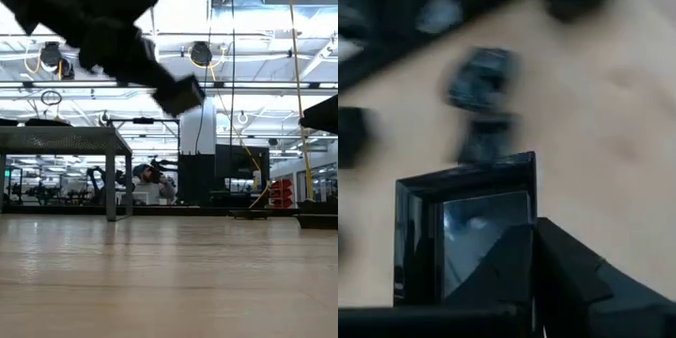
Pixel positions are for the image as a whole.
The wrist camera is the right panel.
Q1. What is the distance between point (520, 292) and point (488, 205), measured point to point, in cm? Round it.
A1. 6cm

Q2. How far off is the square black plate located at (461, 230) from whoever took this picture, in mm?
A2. 125mm

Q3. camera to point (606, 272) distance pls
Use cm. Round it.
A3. 7cm

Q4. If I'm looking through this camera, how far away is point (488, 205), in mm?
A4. 123mm

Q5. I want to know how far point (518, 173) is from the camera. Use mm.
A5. 113mm

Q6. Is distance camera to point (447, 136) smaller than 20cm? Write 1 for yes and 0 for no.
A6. 0

